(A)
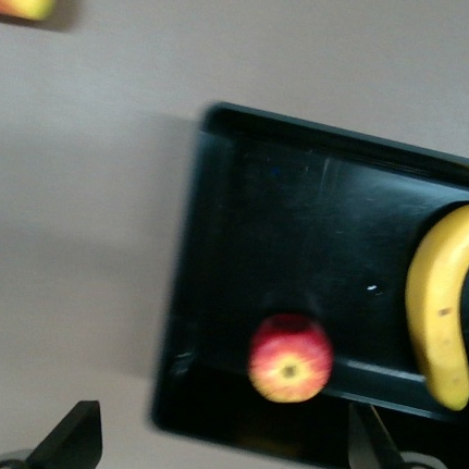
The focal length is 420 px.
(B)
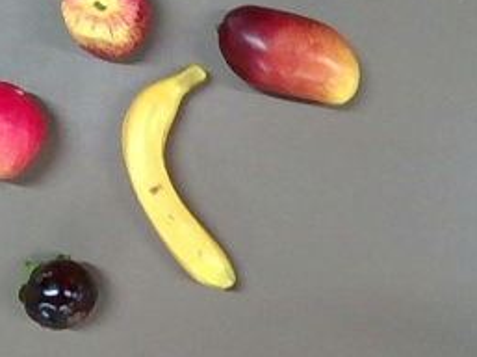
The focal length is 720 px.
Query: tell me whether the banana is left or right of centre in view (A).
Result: right
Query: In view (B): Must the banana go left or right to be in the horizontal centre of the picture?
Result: right
